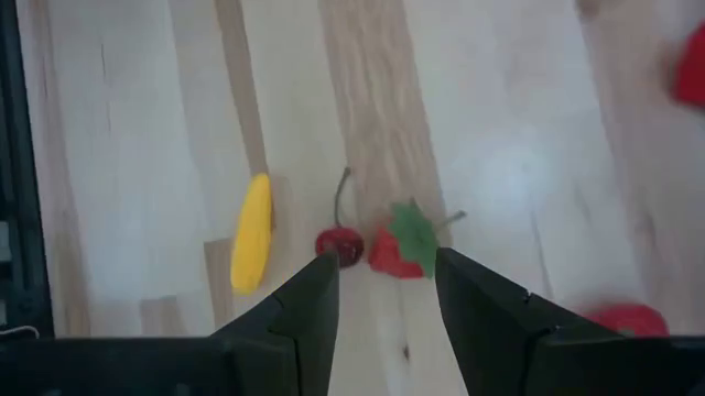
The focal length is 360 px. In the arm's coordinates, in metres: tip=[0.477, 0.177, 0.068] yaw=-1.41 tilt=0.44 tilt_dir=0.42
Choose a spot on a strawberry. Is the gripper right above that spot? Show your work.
Strawberry: at (402, 248)
Going straight down, the gripper lands at: (391, 248)
Offset right in the image ≈ 0.005 m
Offset up in the image ≈ 0.000 m
Image right, in the arm's axes = (cos(yaw), sin(yaw)) = (cos(-1.41), sin(-1.41)) = (0.160, -0.987)
Image up, in the arm's axes = (-sin(yaw), cos(yaw)) = (0.987, 0.160)
Move = offset right * image right + offset up * image up = 0.005 * (0.160, -0.987) + 0.000 * (0.987, 0.160) = (0.001, -0.005) m
Target = tip + move = (0.477, 0.177) + (0.001, -0.005) = (0.478, 0.172) m
Distance to move = sqrt(0.001^2 + (-0.005)^2) = 0.005 m
Lined up (within 0.02 m)? 0.005 < 0.02, so yes
